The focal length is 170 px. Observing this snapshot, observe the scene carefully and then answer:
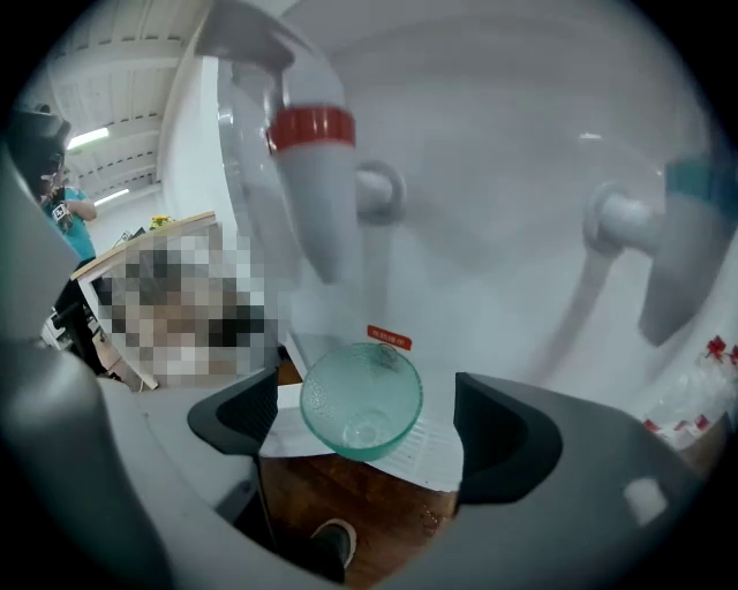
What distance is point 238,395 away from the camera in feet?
0.15

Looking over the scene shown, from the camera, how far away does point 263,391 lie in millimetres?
59

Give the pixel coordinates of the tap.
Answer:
(313, 190)

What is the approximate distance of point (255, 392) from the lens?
2.14 inches
